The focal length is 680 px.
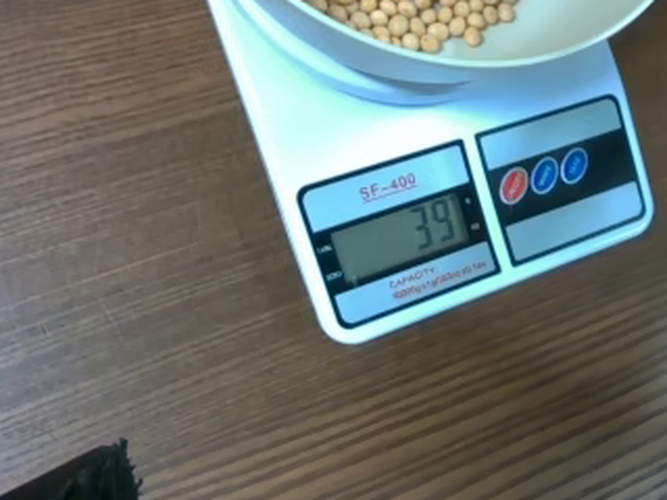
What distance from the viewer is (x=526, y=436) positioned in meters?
0.274

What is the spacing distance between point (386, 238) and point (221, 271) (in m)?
0.063

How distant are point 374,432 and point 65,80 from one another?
17.4 cm

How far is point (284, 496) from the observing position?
10.34 inches

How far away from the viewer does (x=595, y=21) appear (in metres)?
0.198

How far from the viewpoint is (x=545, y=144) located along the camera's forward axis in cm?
26.4

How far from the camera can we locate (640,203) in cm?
27.3

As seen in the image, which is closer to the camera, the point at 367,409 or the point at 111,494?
the point at 111,494

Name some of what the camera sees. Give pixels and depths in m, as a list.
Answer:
- scale (276, 136): 0.251 m

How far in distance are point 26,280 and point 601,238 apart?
0.218 metres

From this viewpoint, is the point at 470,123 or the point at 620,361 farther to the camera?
the point at 620,361

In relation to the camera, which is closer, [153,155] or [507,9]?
[507,9]

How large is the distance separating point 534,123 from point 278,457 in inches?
6.44

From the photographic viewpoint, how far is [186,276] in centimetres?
26.6

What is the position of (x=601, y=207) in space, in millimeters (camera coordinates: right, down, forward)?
(112, -18, 270)

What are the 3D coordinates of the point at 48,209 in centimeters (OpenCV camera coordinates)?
(-9.8, -1.4, 26.3)

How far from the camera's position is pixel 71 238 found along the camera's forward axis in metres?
0.263

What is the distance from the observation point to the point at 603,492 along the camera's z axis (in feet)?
0.905
